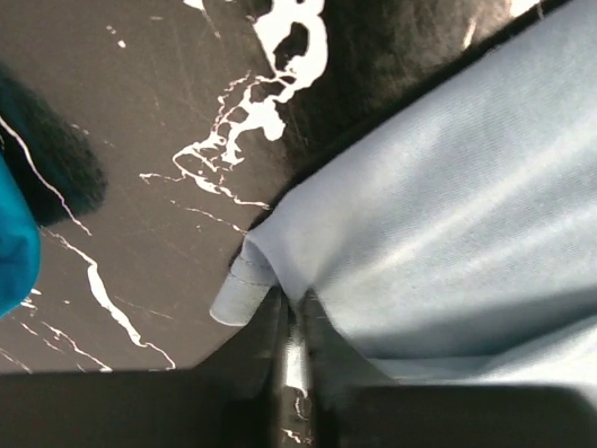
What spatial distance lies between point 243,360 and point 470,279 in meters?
0.08

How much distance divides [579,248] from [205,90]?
109 mm

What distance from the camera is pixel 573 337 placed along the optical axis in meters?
0.14

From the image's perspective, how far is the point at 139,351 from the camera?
7.61 inches

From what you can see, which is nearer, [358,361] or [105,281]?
[358,361]

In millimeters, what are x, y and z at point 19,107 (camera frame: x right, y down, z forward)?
(-78, -32, 124)

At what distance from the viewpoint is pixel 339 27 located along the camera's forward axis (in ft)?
0.32

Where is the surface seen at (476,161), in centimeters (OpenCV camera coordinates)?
(4.4, -1.5, 11.0)

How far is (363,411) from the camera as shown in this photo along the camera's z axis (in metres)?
0.03

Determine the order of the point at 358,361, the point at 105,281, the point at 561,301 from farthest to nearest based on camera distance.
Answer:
the point at 105,281
the point at 561,301
the point at 358,361

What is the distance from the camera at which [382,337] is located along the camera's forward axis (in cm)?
15.5

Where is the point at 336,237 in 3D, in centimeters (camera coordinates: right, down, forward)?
(1.1, 0.4, 13.0)

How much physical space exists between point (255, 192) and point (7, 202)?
75mm

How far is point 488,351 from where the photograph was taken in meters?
0.15

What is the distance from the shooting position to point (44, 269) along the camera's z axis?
0.17 m

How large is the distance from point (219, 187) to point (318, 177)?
1.18 inches

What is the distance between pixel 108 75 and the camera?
0.11 m

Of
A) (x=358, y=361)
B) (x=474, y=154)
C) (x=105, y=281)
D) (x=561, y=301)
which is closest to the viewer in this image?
(x=358, y=361)

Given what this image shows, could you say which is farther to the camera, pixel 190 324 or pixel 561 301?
pixel 190 324

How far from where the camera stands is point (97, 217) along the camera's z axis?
145 mm

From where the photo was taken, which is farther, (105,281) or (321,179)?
(105,281)

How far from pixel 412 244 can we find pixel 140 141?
0.08 meters
